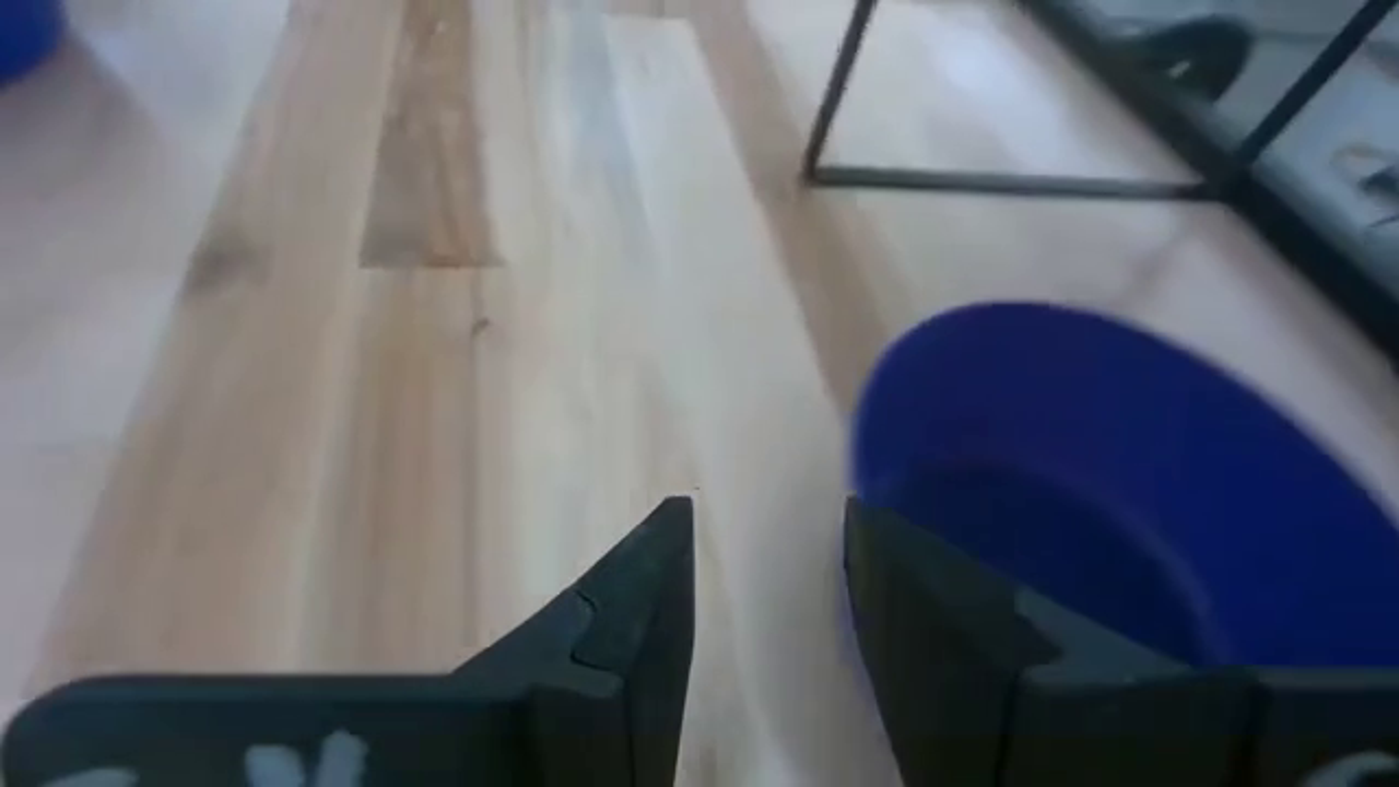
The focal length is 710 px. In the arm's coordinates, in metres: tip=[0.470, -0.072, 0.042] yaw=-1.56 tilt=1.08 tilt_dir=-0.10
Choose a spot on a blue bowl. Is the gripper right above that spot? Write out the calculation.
Blue bowl: at (1061, 440)
Where the gripper would land: (701, 649)
Offset right in the picture ≈ 0.078 m
Offset up in the picture ≈ 0.042 m
Picture right, in the arm's axes = (cos(yaw), sin(yaw)) = (cos(-1.56), sin(-1.56)) = (0.011, -1.000)
Picture up, in the arm's axes = (-sin(yaw), cos(yaw)) = (1.000, 0.011)
Move = offset right * picture right + offset up * picture up = 0.078 * (0.011, -1.000) + 0.042 * (1.000, 0.011) = (0.043, -0.078) m
Target = tip + move = (0.470, -0.072) + (0.043, -0.078) = (0.513, -0.150) m
Length of the move = sqrt(0.043^2 + (-0.078)^2) = 0.089 m
Lined up (within 0.02 m)? 0.089 >= 0.02, so no
